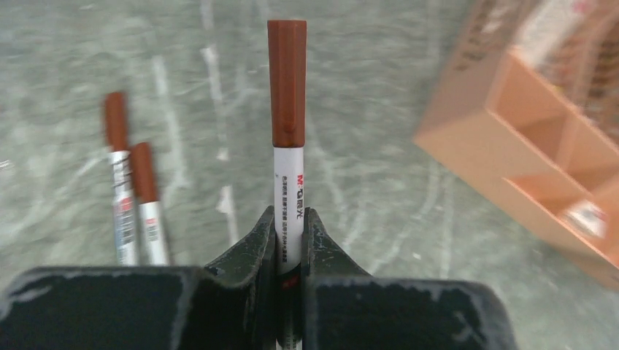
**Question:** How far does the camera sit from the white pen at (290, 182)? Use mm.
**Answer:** 105mm

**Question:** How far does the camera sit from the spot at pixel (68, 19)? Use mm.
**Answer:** 221mm

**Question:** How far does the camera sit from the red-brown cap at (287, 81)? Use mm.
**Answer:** 95mm

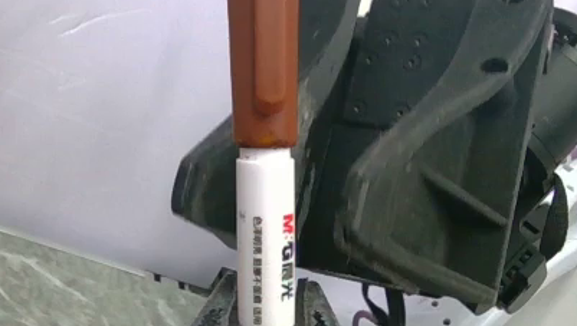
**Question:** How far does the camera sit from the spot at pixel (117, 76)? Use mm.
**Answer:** 608mm

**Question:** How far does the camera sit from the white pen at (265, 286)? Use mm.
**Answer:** 104mm

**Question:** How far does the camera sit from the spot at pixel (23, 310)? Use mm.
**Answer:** 511mm

